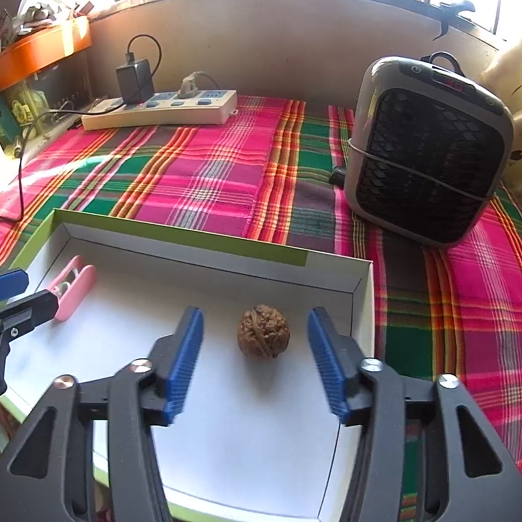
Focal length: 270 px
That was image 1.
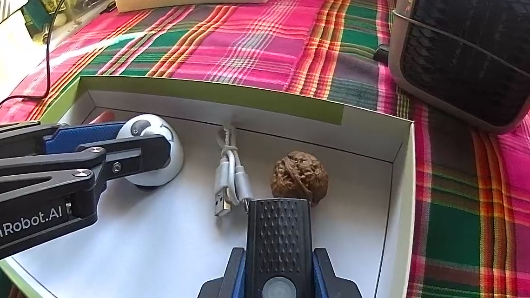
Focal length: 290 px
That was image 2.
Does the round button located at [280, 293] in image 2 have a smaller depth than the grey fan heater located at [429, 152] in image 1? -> Yep.
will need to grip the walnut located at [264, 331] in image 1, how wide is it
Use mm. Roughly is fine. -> 27 mm.
